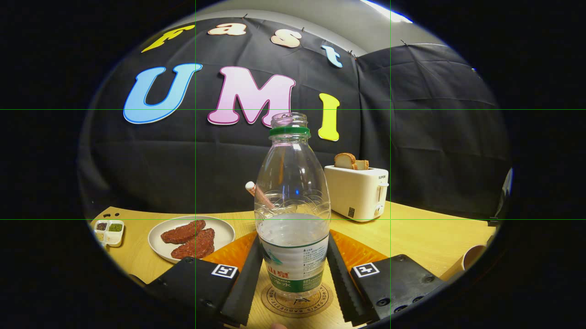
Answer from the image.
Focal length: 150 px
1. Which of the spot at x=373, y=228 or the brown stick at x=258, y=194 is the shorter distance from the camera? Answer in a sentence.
The brown stick at x=258, y=194 is closer.
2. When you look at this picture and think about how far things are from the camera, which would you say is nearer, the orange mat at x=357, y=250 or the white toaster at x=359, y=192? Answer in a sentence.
The orange mat is in front.
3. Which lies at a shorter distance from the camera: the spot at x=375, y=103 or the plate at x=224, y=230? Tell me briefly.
The plate at x=224, y=230, by the look of it.
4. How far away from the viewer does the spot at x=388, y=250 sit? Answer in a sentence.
The depth is 21.9 cm.
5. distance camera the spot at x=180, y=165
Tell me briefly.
About 37.5 cm from the camera.
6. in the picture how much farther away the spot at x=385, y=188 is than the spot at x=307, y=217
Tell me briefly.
About 27.6 cm.
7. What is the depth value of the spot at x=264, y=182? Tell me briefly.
Looks like 10.3 cm.
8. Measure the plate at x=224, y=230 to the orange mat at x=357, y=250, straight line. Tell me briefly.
Straight line: 28.8 cm.
